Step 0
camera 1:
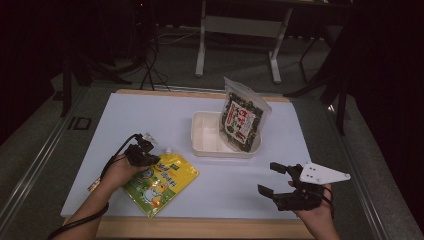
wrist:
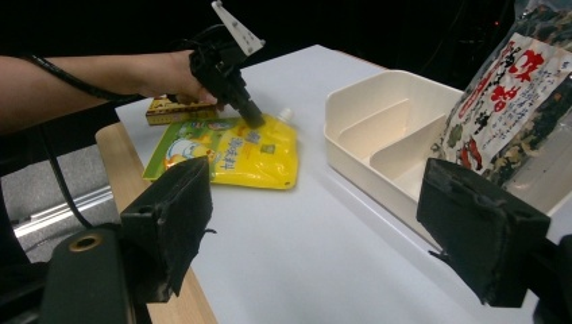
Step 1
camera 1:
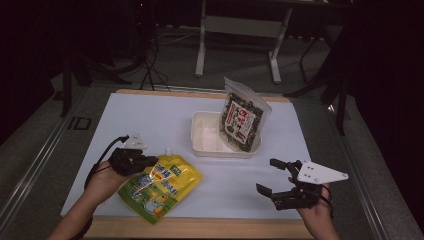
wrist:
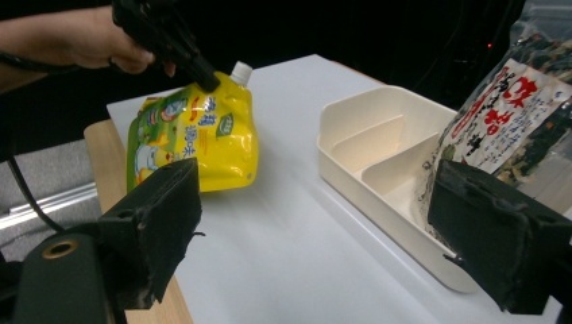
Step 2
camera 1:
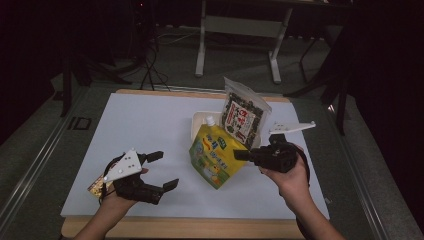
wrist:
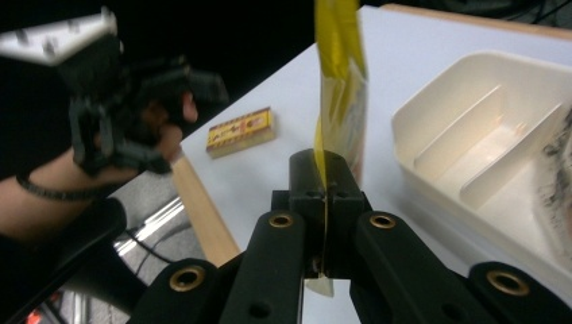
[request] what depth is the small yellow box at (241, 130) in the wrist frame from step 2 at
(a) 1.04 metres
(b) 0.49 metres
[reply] (b)
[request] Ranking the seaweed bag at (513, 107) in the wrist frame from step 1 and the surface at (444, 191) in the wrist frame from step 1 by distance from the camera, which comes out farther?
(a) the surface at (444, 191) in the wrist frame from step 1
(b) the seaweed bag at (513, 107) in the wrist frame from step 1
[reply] (b)
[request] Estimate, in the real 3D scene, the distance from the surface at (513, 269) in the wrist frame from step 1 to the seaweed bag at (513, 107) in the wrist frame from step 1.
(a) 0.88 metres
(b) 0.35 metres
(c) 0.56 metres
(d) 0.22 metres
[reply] (d)
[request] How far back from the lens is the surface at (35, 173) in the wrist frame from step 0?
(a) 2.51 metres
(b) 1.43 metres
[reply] (b)
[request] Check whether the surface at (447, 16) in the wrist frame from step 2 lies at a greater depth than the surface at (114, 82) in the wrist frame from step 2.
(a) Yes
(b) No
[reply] (a)
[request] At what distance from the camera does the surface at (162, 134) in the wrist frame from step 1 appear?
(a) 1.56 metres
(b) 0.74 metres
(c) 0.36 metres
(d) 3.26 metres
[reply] (c)
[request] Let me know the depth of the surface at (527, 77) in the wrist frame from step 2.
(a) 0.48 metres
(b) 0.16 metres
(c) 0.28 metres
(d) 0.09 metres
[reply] (c)
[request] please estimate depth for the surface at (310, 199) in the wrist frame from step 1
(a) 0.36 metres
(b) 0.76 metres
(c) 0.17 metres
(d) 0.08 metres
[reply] (a)
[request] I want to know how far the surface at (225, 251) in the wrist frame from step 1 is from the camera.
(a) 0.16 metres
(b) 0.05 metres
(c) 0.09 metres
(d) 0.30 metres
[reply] (d)
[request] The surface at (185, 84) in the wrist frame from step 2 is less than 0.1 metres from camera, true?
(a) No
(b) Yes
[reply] (a)
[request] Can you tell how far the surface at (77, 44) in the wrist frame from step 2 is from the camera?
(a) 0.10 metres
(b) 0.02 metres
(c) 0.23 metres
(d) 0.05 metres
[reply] (c)
